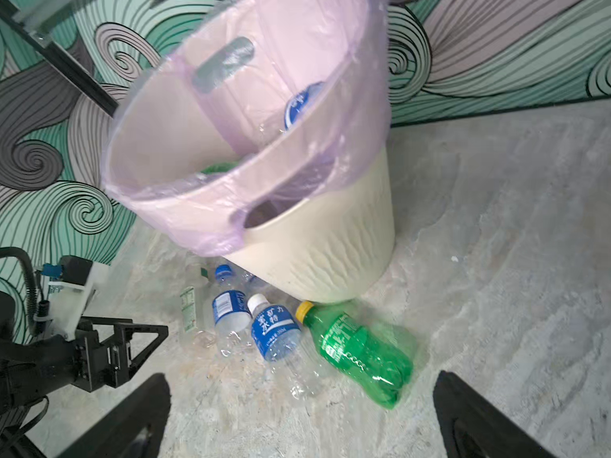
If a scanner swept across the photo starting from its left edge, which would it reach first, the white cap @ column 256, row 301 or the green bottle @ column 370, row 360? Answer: The white cap.
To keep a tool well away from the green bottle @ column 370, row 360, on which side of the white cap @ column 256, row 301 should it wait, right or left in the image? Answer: Left.
